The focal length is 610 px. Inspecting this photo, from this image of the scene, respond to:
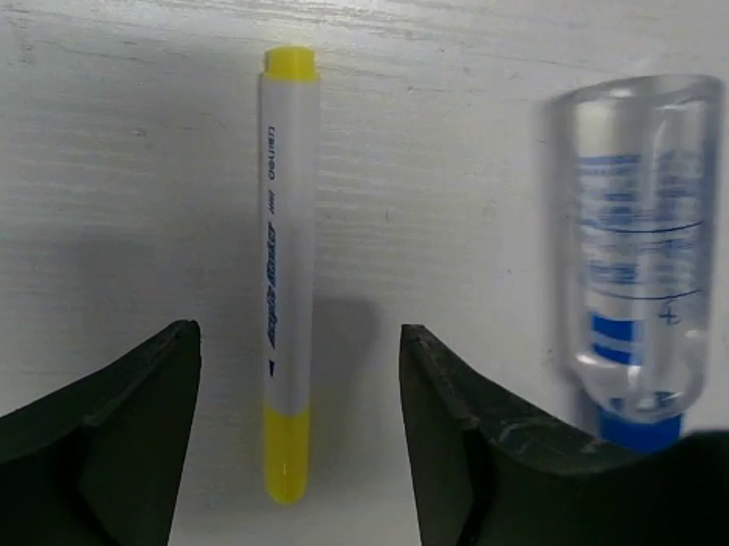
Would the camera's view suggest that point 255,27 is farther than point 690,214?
No

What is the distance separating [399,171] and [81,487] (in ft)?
0.354

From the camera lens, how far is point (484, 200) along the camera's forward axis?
16.6 centimetres

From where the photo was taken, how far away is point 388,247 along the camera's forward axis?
6.44 inches

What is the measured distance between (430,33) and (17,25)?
0.093 meters

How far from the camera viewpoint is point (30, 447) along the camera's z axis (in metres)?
0.070

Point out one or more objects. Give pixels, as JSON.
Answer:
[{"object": "clear blue-capped tube", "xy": [638, 262]}]

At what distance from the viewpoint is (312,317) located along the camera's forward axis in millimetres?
166

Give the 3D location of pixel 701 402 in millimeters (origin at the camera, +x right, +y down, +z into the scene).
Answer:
(113, 43, 212)

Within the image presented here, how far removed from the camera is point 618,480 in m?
0.044

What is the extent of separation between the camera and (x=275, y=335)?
0.513 feet

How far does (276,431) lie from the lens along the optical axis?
167 millimetres

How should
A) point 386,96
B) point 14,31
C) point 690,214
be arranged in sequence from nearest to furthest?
point 14,31
point 386,96
point 690,214

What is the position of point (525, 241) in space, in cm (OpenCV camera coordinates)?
(4.4, -0.9, 17.3)

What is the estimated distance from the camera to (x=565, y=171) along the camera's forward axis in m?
0.169

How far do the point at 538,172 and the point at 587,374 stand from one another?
0.064 m

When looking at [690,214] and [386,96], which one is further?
[690,214]
